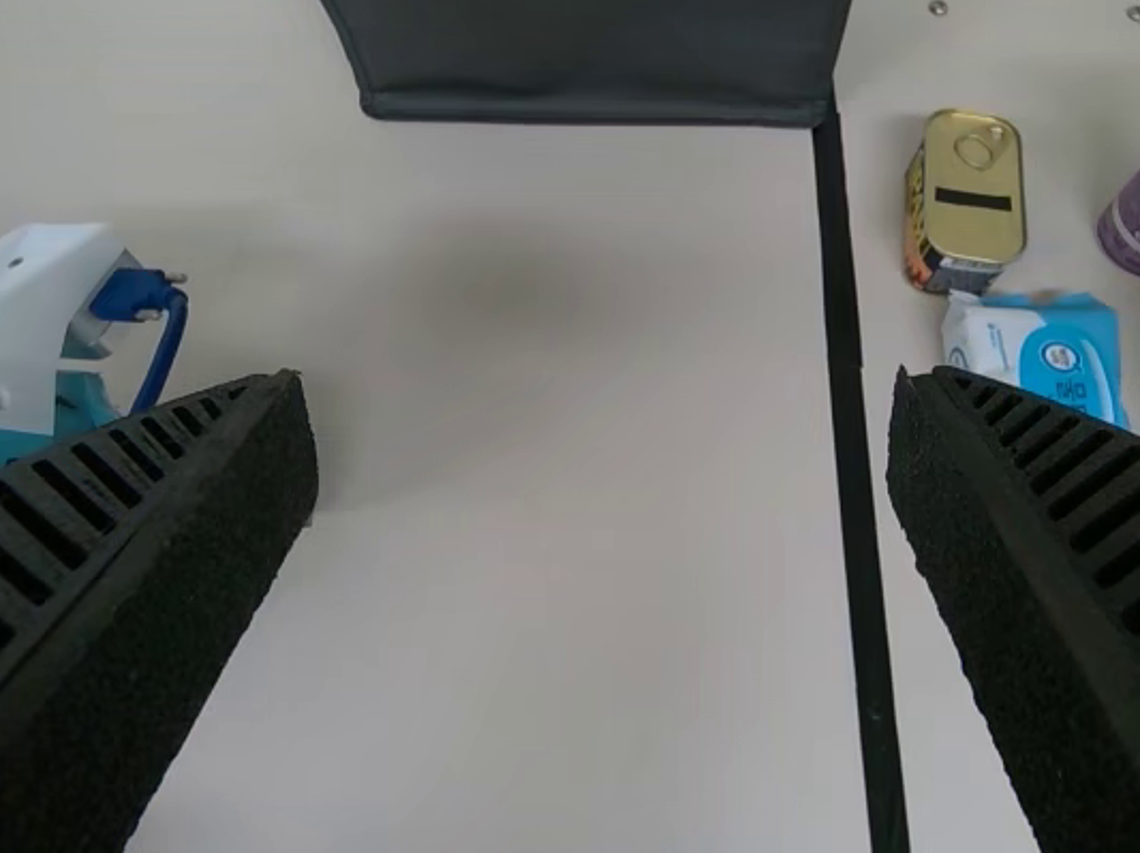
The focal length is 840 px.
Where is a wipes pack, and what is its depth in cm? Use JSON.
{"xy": [1053, 349], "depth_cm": 42.3}
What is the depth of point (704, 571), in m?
0.426
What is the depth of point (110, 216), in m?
0.506
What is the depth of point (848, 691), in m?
0.403
